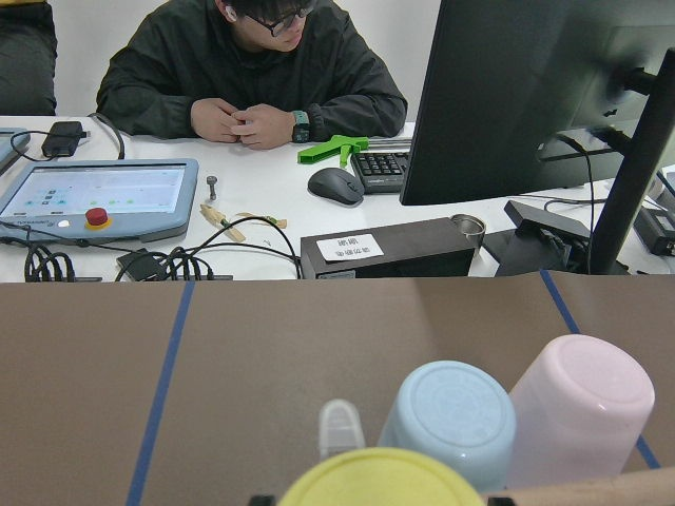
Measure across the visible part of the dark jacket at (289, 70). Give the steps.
Real span: about 62.4 cm
Opposite edges: (109, 70), (387, 70)
Span in pixels = 387 - 109 = 278 px
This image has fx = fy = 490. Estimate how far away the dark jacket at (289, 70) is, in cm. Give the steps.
Depth = focal length * real span / span in pixels = 490 * 62.4 / 278 = 110.0 cm
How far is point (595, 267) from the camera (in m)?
0.658
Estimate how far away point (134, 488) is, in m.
0.351
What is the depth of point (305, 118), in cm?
102.6
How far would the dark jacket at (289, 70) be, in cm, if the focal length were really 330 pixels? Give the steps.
Depth = focal length * real span / span in pixels = 330 * 62.4 / 278 = 74.1 cm
